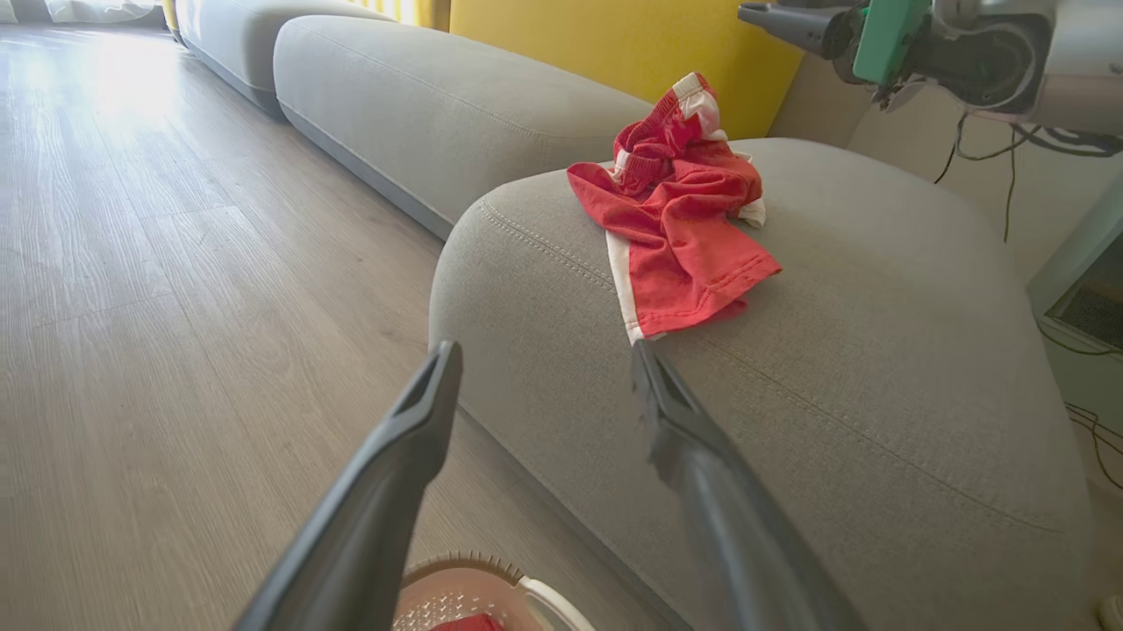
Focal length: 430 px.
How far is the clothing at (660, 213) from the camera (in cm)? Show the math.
Physical size ≈ 14.7 cm
Edge pixels: (606, 234), (758, 176)
Size in pixels = √((758 - 606)² + (234 - 176)²) = 163 px
Distance = focal length · physical size / size in pixels = 430 · 14.7 / 163 = 38.8 cm
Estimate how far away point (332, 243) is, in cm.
93.9
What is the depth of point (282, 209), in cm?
101.7
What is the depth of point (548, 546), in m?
0.50
